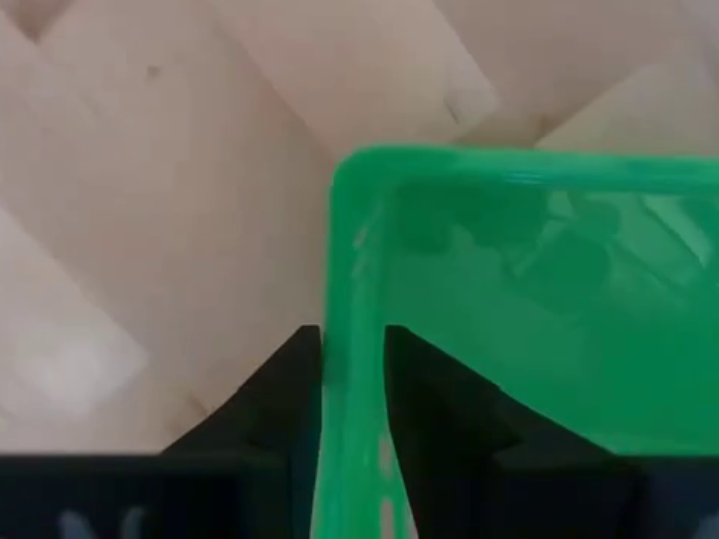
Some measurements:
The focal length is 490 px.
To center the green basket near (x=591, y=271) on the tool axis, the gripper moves 6.4 centimetres to the right and 0.8 centimetres up.
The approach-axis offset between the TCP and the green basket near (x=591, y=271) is 2.3 centimetres.
